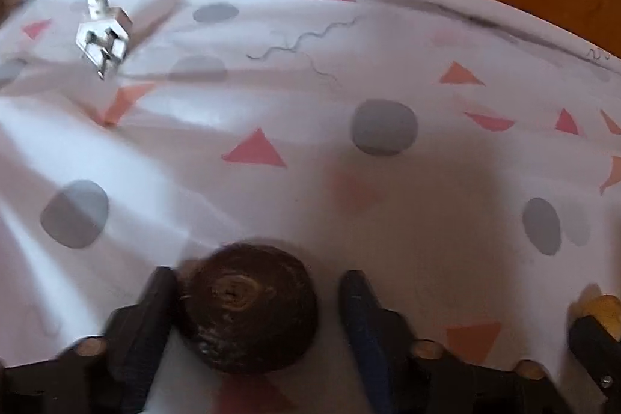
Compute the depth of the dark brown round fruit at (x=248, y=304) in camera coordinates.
roughly 10.0cm
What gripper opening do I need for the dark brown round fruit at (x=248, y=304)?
roughly 4.0cm
